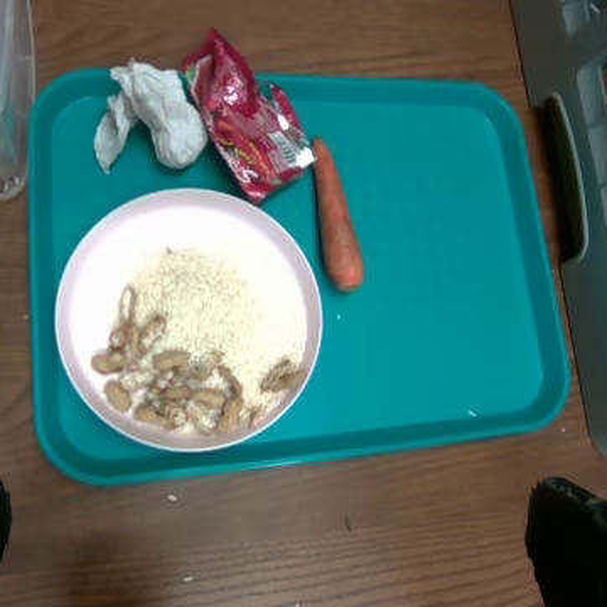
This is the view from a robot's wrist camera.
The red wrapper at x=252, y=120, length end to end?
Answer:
0.120 m
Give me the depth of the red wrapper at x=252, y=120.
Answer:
0.426 m
